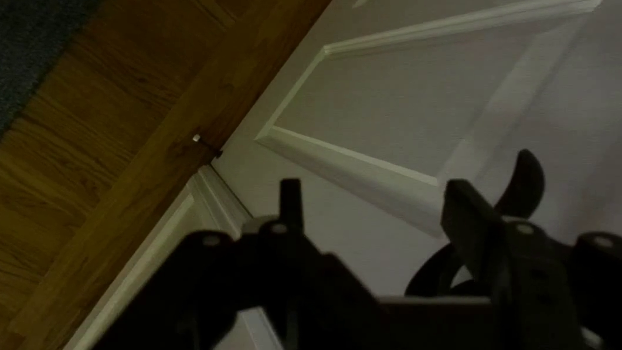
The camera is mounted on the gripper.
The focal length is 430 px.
Prompt: Report the depth difference of the spot at pixel column 299, row 4 with respect to the spot at pixel column 432, row 345. Roughly is fine. Say it as you would aloud.
Response: one hundred four centimetres

Prompt: Is the distance from the camera to the handle near column 525, row 187 smaller than the distance from the camera to the spot at pixel column 206, row 97? Write 1 for yes and 0 for no.
Response: 1

Prompt: Which one is less deep in the scene, the spot at pixel column 76, row 296 or the spot at pixel column 559, row 182?
Response: the spot at pixel column 559, row 182

Prompt: does the spot at pixel column 212, row 206 sit closer to the lens than the spot at pixel column 601, row 19 does
Write 1 for yes and 0 for no.
Response: 0

Prompt: How far is the handle near column 525, row 187 away from the spot at pixel column 601, row 19? Roughly is fine. Say it as you would aloud.
Response: twenty-two centimetres

Prompt: How far is the spot at pixel column 559, row 182 from the spot at pixel column 76, row 296? Roughly is fine. Say it as you would aloud.
Response: one hundred eleven centimetres

